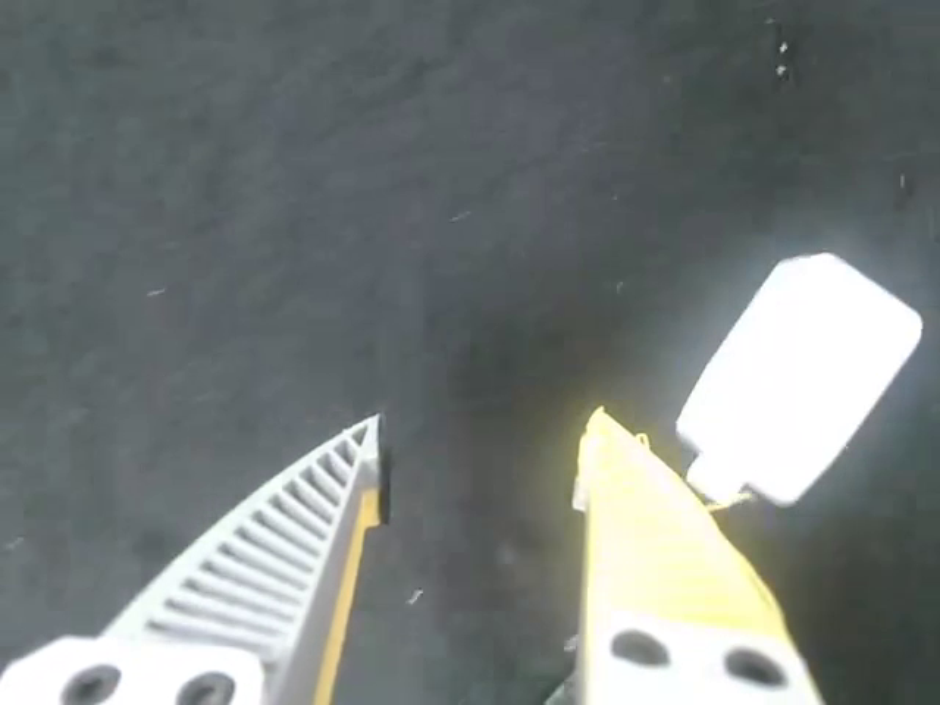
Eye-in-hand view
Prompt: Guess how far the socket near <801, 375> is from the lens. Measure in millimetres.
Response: It's 152 mm away.

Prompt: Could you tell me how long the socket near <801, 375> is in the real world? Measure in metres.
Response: It measures roughly 0.063 m.

